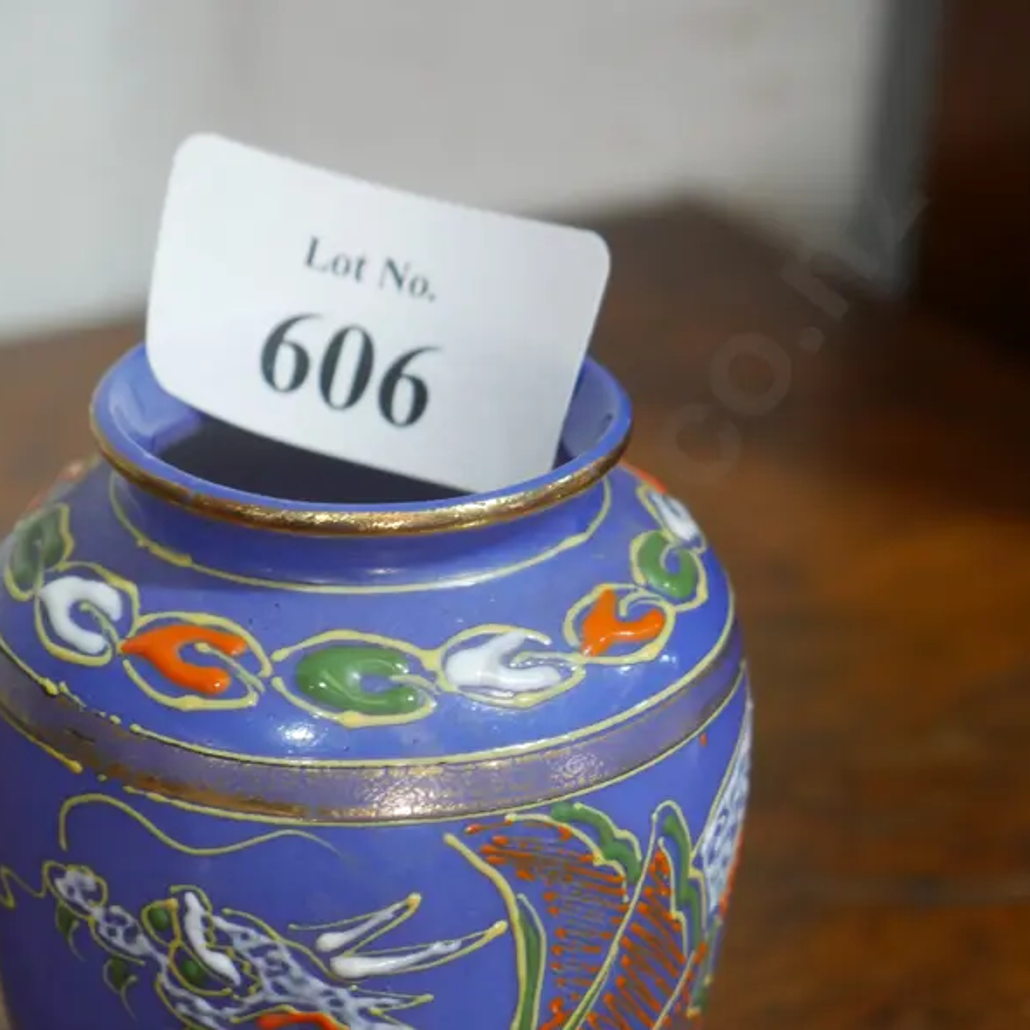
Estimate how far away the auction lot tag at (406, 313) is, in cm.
31.0
